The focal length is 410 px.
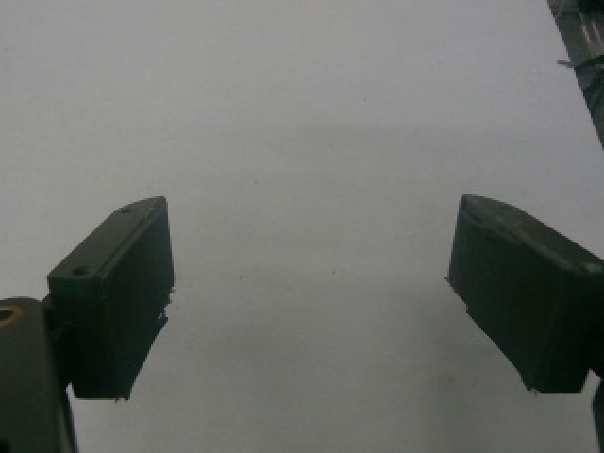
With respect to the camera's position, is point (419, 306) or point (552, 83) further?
point (552, 83)

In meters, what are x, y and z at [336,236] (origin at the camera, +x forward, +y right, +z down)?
(0.130, 0.011, 0.003)

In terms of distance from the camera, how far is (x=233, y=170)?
0.145m

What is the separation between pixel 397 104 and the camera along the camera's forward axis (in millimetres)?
156

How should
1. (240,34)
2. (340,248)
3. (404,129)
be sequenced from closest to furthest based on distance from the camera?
(340,248)
(404,129)
(240,34)

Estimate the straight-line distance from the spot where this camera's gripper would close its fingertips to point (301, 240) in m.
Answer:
0.018

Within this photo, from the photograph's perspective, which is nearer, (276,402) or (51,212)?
(276,402)

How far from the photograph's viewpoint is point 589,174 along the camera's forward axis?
13.7 cm

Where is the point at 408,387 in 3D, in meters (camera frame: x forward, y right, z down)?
(0.107, 0.028, 0.042)

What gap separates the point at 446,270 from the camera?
0.123 metres

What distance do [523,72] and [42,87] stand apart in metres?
0.198

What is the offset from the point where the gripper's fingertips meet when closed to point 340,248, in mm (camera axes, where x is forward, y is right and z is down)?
(15, 8, 0)

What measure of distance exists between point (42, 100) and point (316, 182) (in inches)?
4.86

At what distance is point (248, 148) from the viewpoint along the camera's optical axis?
5.88 inches

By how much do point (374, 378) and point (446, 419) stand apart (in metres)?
0.020

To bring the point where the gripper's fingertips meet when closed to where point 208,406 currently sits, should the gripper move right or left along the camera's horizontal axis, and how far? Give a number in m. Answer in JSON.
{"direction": "left", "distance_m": 0.028}

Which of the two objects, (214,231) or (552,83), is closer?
(214,231)

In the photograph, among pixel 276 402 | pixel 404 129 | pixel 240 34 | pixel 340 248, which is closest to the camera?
pixel 276 402

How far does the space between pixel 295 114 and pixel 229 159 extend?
1.23 inches

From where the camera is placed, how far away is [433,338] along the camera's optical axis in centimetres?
11.3

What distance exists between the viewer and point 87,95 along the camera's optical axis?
16.8 cm

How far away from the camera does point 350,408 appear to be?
10.6 cm

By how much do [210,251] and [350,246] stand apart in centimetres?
4.4

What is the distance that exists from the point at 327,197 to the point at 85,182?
88mm

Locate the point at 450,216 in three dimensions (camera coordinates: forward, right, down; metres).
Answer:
(0.132, 0.047, -0.003)

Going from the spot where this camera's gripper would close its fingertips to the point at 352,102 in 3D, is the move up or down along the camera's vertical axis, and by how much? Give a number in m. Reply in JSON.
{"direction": "up", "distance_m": 0.054}

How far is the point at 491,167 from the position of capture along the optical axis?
0.140m
